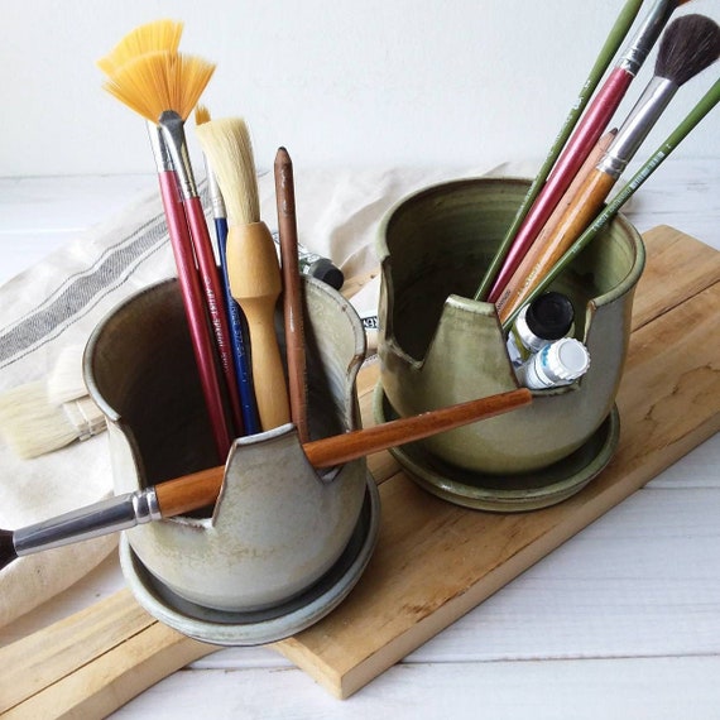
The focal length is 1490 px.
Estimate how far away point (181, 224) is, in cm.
57.5
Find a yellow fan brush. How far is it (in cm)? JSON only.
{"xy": [168, 111], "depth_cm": 56.9}
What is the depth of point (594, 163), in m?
0.601
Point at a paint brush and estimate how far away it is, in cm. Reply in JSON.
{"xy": [177, 225], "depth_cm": 57.4}
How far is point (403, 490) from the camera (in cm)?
63.5
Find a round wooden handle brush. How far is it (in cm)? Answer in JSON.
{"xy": [249, 259], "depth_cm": 55.3}
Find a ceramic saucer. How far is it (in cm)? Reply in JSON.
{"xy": [262, 618], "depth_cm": 56.5}
